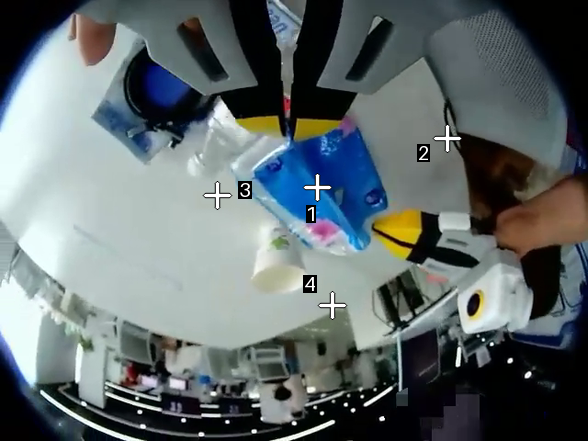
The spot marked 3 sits 23.7cm from the camera.
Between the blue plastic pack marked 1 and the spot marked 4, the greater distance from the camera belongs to the spot marked 4.
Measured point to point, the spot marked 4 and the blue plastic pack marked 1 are 48.8cm apart.
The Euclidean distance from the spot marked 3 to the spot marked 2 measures 34.7cm.
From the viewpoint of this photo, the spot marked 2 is 20.1cm away.
